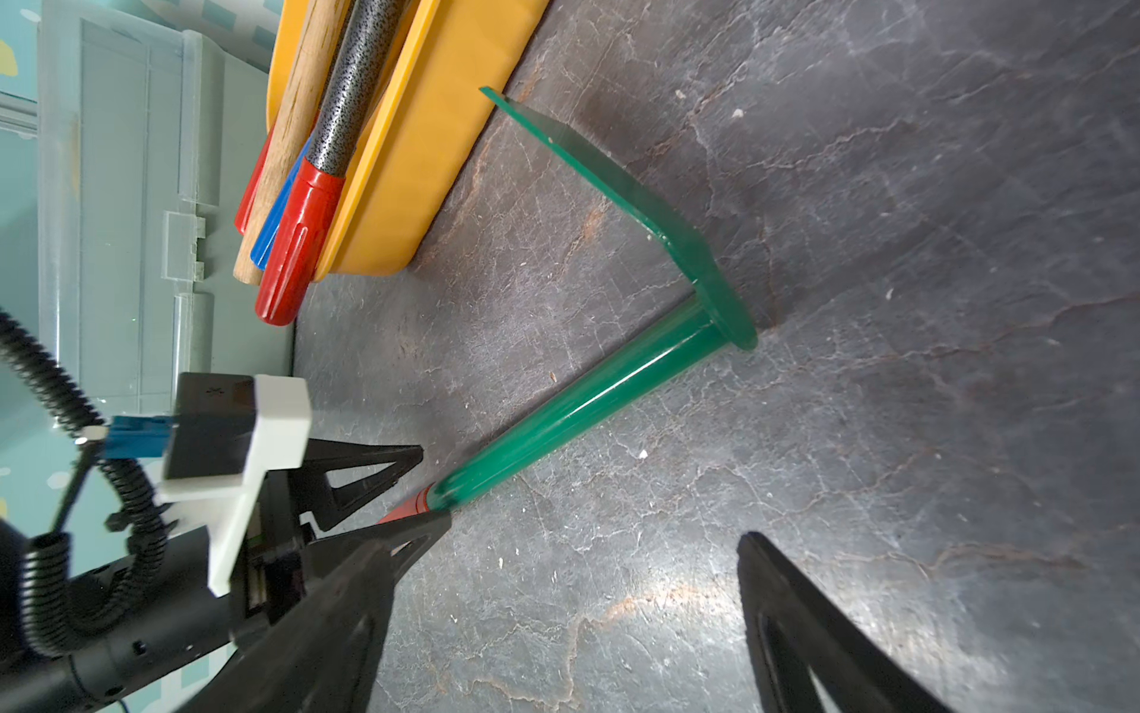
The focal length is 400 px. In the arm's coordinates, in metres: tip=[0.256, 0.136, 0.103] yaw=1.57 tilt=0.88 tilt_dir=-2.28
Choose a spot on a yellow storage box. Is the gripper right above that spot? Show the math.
Yellow storage box: pixel (430, 154)
Spot straight below the gripper: (718, 488)
Error right in the picture ≈ -0.155 m
Error up in the picture ≈ 0.168 m
Picture right, in the arm's axes = (cos(yaw), sin(yaw)) = (cos(1.57), sin(1.57)) = (0.001, 1.000)
Picture up, in the arm's axes = (-sin(yaw), cos(yaw)) = (-1.000, 0.001)
Move = error right × picture right + error up × picture up = -0.155 × (0.001, 1.000) + 0.168 × (-1.000, 0.001) = (-0.168, -0.155) m
Goal = tip + move = (0.256, 0.136) + (-0.168, -0.155) = (0.088, -0.019) m
Length of the move = √((-0.168)² + (-0.155)²) = 0.229 m
Lined up (within 0.02 m)? 0.229 ≥ 0.02, so no
